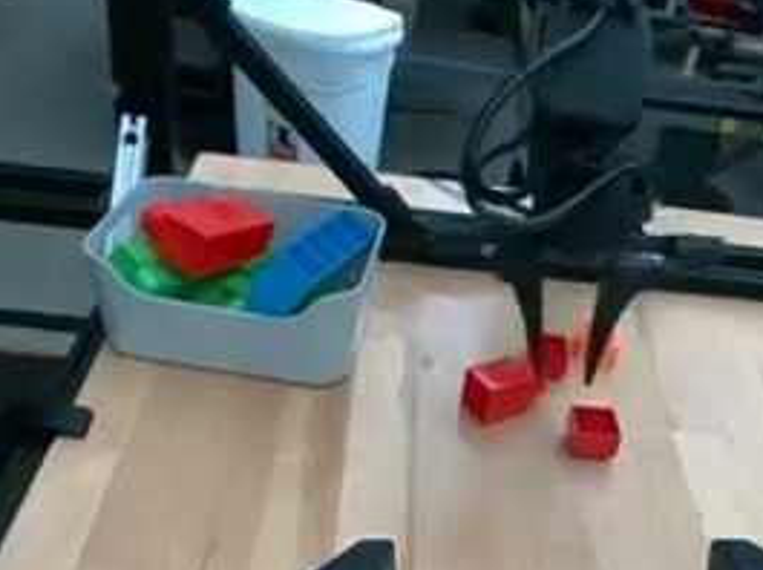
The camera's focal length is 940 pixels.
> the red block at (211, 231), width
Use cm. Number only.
8.5
